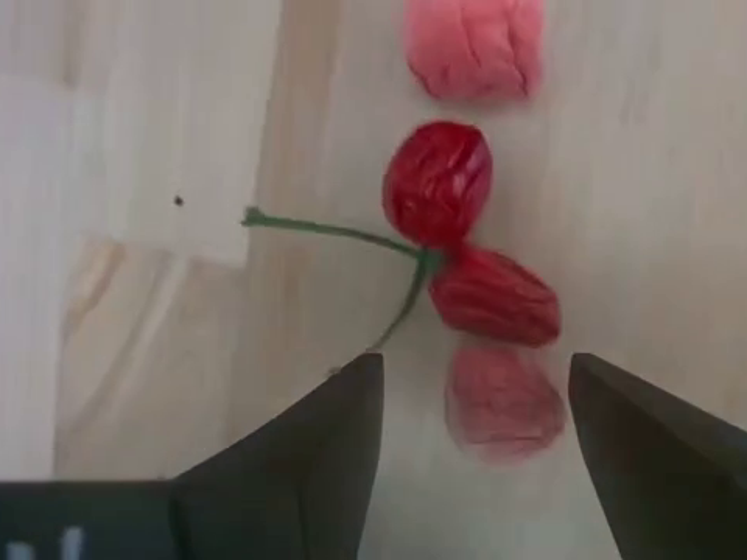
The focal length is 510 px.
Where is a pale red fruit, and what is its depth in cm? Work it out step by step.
Pixel: (505, 400)
Edge pixels: (505, 344), (505, 456)
Apparent size = 456 - 344 = 112 px
Actual size ≈ 2.6 cm
Distance from the camera = focal length · actual size / apparent size = 510 · 2.6 / 112 = 11.8 cm
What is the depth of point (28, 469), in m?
0.14
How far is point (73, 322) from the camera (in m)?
0.13
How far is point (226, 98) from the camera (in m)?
0.12
